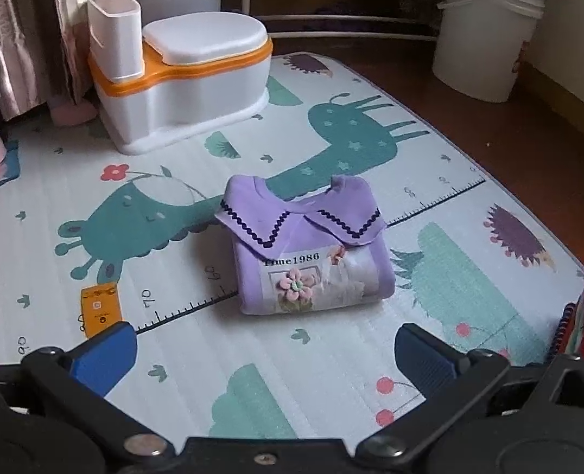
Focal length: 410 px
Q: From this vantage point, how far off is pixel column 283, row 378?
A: 19 in or so.
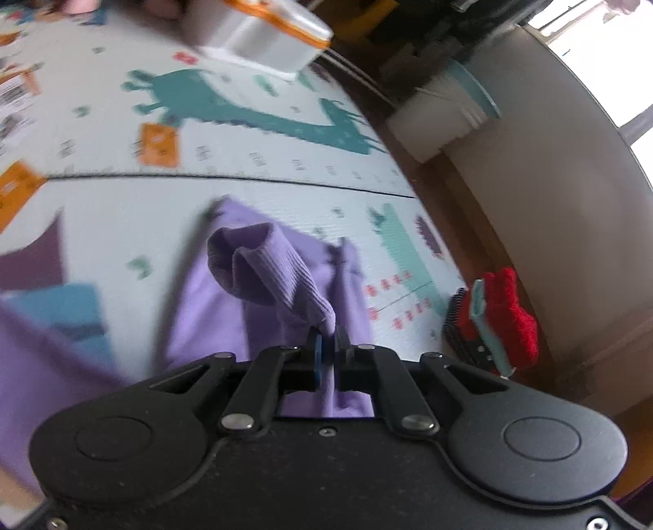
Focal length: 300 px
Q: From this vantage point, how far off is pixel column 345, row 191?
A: 25 in or so.
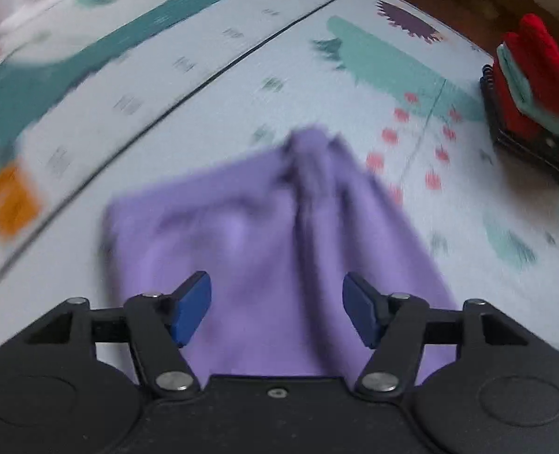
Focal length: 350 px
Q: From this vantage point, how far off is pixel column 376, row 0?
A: 23 in or so.
